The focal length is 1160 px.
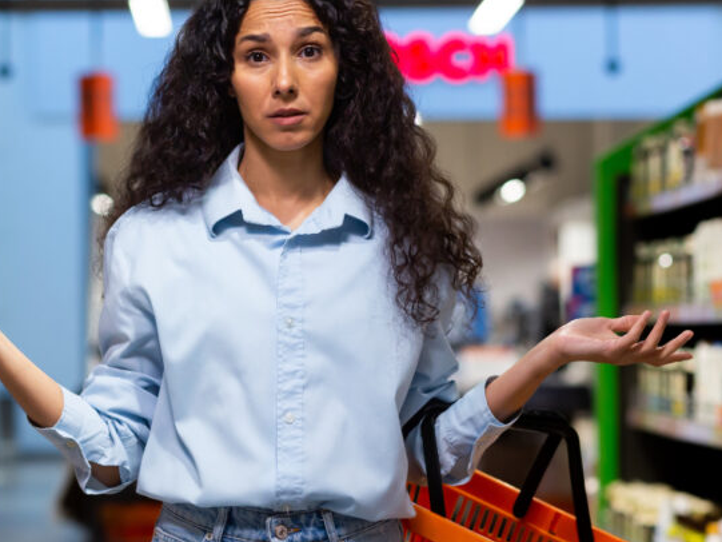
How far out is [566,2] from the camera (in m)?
10.6

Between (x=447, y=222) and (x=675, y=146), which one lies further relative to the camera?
(x=675, y=146)

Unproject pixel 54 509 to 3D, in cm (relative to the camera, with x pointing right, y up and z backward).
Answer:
(-251, -195, -940)

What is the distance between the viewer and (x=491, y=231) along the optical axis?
1378cm

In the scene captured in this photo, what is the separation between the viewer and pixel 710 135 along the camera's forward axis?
412cm

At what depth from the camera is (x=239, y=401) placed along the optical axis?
5.94ft

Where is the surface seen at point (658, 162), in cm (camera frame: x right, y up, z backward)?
(120, 44, -482)

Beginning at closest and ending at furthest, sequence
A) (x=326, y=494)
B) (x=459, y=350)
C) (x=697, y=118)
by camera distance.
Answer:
(x=326, y=494), (x=697, y=118), (x=459, y=350)

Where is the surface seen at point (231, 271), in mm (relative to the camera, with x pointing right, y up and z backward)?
(-209, -1, -1871)

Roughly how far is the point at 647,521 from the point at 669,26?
10.2m

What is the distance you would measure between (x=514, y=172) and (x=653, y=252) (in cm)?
666

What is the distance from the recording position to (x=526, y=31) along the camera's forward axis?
13.6m

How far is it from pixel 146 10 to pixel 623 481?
15.3 ft

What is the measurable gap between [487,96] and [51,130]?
5125 mm

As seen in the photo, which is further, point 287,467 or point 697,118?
point 697,118

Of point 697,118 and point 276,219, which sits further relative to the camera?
point 697,118

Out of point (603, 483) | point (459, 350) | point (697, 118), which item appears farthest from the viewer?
point (459, 350)

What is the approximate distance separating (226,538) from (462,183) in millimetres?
11712

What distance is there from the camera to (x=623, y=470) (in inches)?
208

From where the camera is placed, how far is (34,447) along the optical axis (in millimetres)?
13397

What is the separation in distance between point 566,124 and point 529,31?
1.22 metres

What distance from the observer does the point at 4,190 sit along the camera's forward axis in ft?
43.8

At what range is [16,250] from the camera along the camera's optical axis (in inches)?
524
